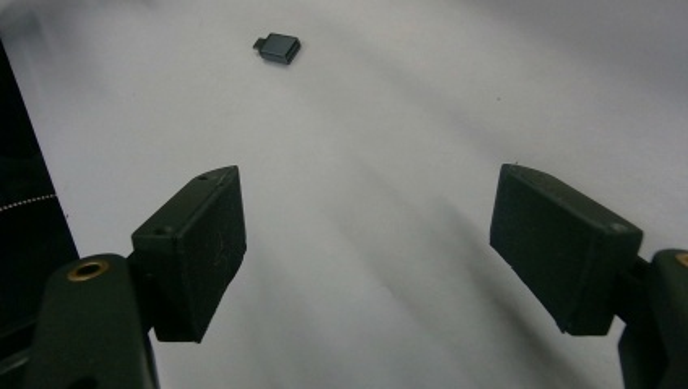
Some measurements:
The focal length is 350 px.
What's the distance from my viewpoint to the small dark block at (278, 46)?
Roughly 18.8 cm.
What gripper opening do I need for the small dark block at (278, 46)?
Somewhere near 1.6 cm.
